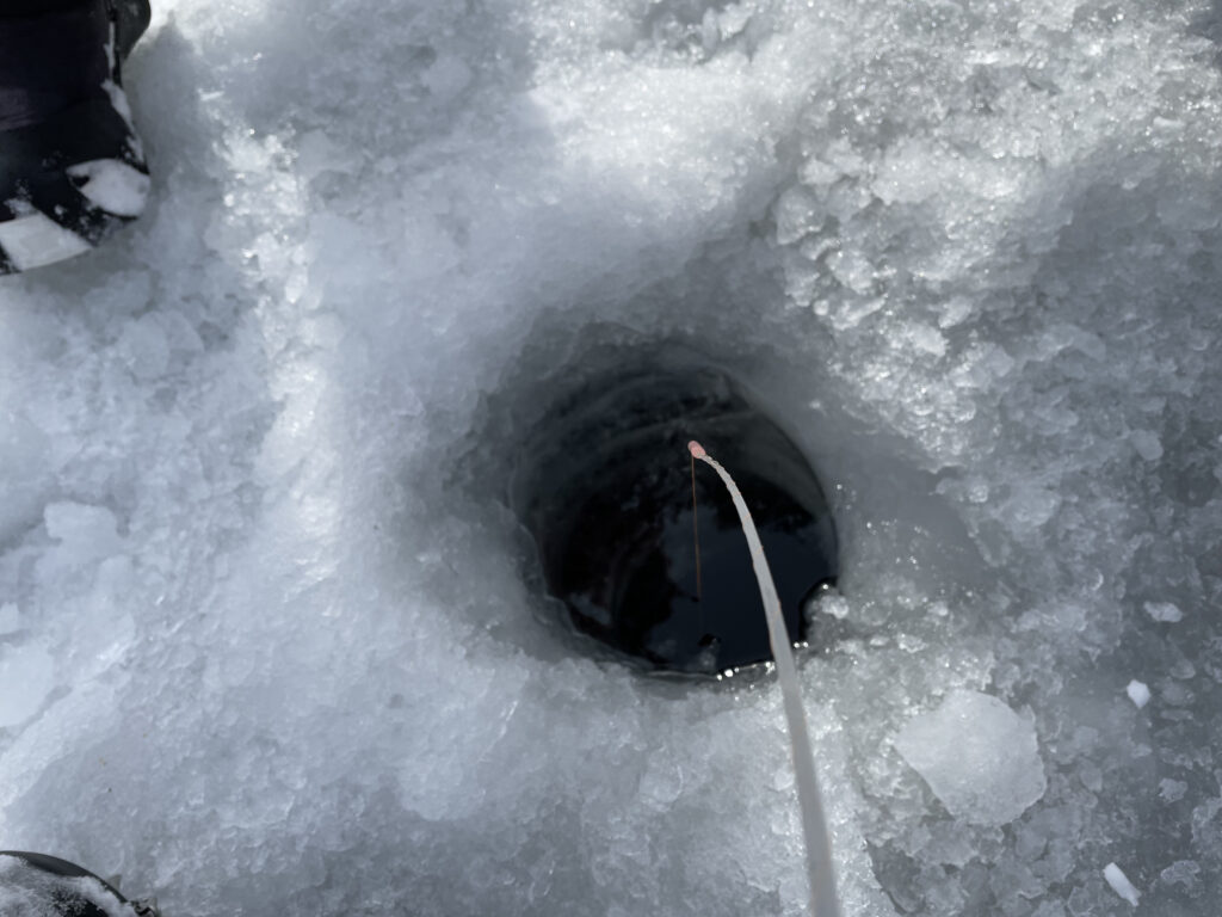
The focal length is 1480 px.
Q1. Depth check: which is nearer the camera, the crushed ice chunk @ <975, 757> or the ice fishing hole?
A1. I'd say the crushed ice chunk.

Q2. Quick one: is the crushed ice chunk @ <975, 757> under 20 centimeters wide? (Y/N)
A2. Y

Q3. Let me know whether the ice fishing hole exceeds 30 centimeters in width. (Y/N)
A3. N

